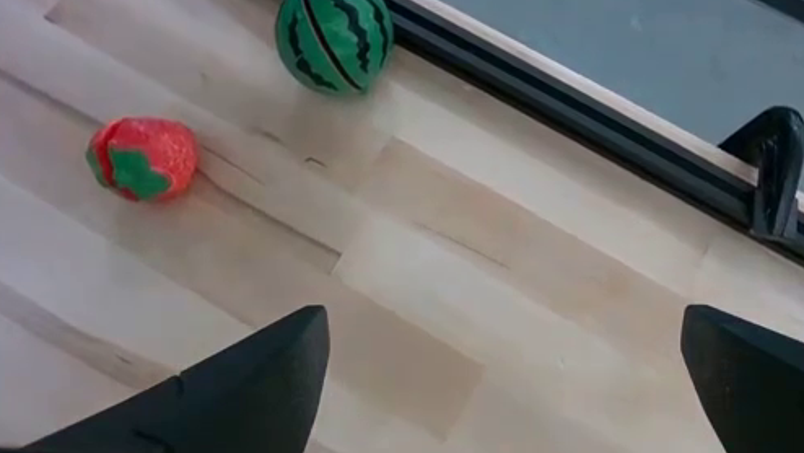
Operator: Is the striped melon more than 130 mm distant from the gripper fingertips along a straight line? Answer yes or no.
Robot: yes
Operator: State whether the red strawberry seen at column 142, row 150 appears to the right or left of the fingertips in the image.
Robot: left
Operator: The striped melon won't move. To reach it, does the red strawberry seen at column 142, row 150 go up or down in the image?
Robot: up
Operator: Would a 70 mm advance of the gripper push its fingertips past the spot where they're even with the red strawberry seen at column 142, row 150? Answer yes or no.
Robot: no
